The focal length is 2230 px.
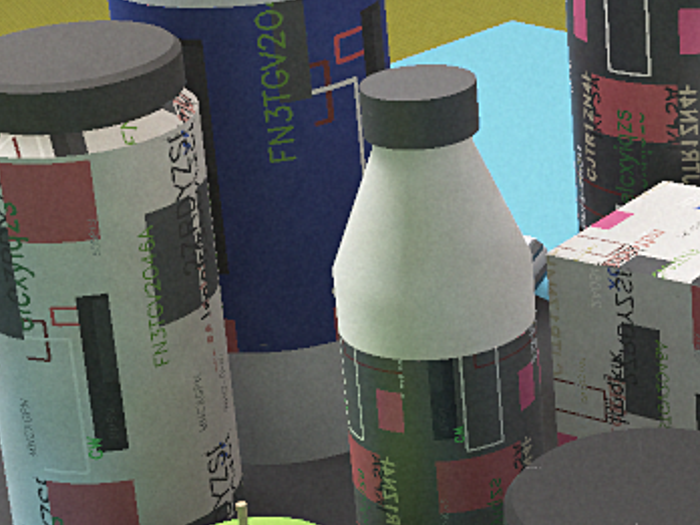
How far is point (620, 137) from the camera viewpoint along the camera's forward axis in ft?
2.477

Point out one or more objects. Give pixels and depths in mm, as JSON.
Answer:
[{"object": "jar", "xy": [97, 288], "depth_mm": 642}]

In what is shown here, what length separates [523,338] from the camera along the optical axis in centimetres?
57.8

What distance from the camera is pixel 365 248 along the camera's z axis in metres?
0.569

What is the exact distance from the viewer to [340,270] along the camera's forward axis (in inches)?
22.75

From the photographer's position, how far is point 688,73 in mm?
735

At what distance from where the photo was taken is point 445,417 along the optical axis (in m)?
0.573

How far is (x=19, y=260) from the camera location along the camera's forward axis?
64.3cm

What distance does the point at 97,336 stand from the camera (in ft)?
2.125
